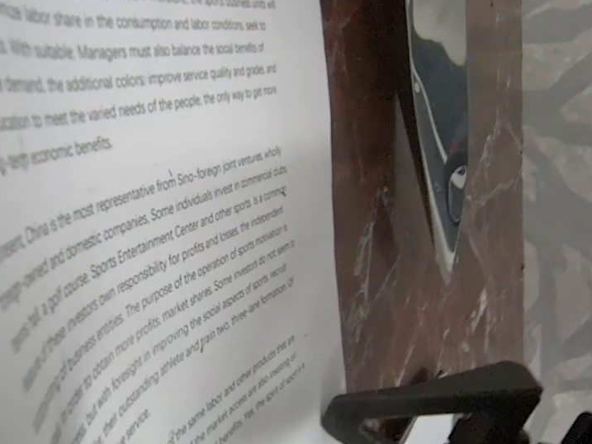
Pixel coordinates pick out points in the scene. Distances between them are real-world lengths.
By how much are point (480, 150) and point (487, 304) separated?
116 mm

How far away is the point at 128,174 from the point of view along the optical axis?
0.434ft

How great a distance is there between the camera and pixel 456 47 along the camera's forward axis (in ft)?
1.030

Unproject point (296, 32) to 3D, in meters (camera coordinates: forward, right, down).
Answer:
(0.209, -0.002, -0.062)

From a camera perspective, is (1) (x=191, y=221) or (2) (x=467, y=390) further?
(2) (x=467, y=390)

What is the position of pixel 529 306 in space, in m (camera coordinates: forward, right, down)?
(0.693, 0.242, 0.090)

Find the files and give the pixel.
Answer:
(46, 115)

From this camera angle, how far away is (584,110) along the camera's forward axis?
64.3 centimetres

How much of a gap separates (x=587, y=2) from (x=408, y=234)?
413mm

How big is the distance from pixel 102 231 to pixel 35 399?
1.54 inches

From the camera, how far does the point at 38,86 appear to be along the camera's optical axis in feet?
0.355

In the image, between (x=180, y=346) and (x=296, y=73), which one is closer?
(x=180, y=346)

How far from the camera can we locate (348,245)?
0.824ft

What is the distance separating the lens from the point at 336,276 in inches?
9.47

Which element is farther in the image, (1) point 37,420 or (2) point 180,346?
(2) point 180,346

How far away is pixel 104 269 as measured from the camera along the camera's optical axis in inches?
4.92

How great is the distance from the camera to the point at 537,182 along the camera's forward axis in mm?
669

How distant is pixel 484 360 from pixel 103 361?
41.8 cm
